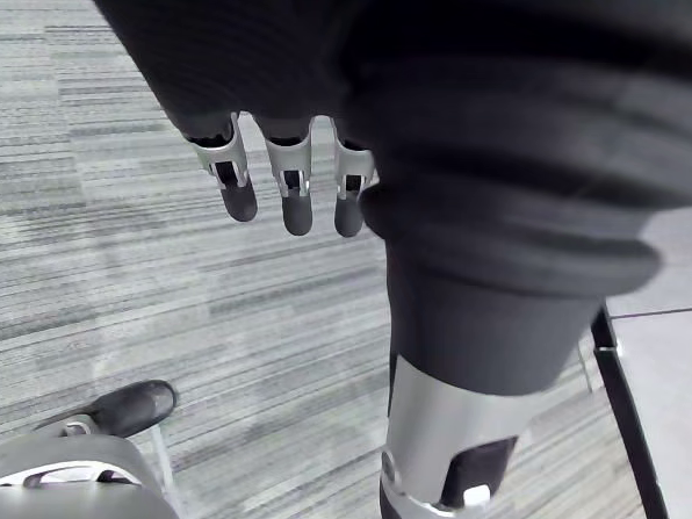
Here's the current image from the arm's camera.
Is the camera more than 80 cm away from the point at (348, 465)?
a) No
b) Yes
a

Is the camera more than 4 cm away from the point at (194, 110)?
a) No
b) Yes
b

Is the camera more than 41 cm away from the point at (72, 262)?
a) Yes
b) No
a

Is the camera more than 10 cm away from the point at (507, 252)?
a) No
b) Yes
a

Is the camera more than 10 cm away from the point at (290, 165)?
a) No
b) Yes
b

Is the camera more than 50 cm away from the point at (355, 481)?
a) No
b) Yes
b

